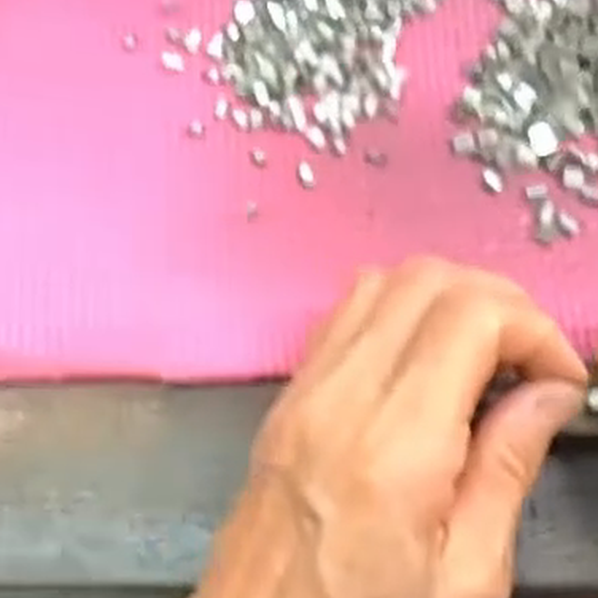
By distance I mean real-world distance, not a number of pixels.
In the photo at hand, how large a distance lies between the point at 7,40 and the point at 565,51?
0.597 feet

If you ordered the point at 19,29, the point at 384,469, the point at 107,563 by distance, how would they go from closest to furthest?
1. the point at 384,469
2. the point at 107,563
3. the point at 19,29

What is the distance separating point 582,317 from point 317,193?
90 mm

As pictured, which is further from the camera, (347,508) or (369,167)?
(369,167)

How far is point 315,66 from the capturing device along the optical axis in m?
0.36

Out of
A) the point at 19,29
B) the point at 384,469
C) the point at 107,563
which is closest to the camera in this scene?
the point at 384,469

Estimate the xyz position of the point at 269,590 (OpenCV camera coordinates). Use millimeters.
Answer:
(-7, 68, 265)

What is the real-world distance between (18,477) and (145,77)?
0.429ft

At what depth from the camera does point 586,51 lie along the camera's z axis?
0.35 metres

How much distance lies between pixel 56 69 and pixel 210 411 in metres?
0.12

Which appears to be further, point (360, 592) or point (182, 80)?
point (182, 80)

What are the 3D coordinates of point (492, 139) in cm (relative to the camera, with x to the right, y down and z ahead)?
(6.1, -5.1, 34.9)

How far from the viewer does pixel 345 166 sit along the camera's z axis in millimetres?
352

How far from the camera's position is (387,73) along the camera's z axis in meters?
0.36

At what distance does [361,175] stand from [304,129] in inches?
0.93

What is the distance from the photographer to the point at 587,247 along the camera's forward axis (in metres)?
0.34

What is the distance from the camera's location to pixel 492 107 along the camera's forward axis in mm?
352

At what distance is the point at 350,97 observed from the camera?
357 mm

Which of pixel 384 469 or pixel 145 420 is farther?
pixel 145 420

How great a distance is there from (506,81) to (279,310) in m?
0.10

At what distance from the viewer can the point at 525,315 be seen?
276 millimetres

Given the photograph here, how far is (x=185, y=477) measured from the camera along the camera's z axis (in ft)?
1.10

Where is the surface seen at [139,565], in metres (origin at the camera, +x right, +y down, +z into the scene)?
(-0.046, 0.076, 0.331)
